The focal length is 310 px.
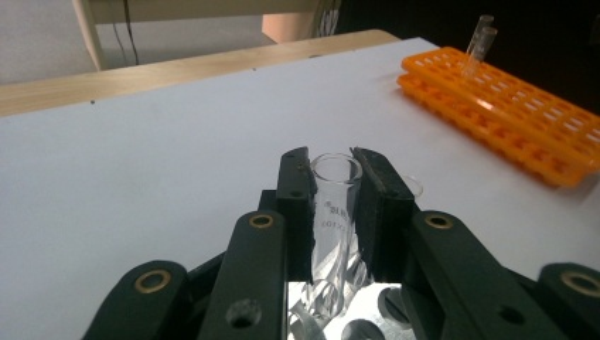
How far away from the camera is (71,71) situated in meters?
1.589

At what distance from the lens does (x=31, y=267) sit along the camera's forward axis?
0.632 ft

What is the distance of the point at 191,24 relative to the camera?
2207mm

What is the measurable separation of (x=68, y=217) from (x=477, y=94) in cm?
42.9

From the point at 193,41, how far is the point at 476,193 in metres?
2.097

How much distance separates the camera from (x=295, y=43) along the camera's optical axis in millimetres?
570

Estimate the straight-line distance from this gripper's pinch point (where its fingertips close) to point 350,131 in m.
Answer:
0.254

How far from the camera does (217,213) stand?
0.244 m

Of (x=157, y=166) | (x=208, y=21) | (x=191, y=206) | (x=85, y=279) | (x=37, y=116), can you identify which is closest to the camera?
(x=85, y=279)

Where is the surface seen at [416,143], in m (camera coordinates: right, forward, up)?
(0.136, 0.357, 0.031)

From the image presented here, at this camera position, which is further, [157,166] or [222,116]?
[222,116]

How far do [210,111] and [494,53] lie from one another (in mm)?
1098

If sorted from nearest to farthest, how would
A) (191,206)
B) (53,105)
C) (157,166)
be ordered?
(191,206), (157,166), (53,105)

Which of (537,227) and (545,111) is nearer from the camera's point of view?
(537,227)

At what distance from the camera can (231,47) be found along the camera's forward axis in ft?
6.677

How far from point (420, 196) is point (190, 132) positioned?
0.236 meters

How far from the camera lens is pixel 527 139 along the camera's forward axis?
1.069 ft

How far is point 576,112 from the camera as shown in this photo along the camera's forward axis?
36.7cm

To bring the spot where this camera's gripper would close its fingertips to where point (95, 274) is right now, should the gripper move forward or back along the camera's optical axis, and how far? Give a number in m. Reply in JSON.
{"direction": "forward", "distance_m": 0.084}

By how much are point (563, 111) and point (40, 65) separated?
212.0cm

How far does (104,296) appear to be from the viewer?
7.34 inches

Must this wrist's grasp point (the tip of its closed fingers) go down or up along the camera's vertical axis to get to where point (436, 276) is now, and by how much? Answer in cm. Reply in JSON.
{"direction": "down", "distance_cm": 1.9}

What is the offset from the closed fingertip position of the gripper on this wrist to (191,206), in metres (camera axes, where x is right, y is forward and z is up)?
(-0.097, 0.134, -0.027)

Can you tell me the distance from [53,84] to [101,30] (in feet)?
3.937

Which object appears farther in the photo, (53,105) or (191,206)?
(53,105)

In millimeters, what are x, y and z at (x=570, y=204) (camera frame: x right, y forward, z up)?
(281, 316, -36)

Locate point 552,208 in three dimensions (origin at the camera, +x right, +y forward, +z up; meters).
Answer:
(0.255, 0.307, -0.039)
